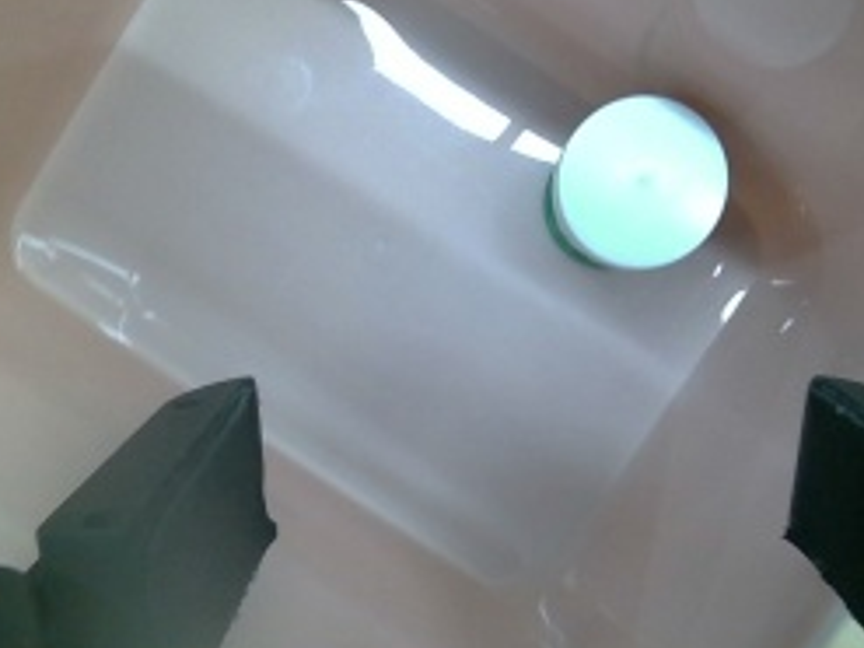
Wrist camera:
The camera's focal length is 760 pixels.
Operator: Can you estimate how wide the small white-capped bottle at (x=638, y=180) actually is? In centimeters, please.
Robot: 4.1 centimeters
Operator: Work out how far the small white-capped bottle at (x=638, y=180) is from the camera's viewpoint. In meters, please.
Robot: 0.178 meters
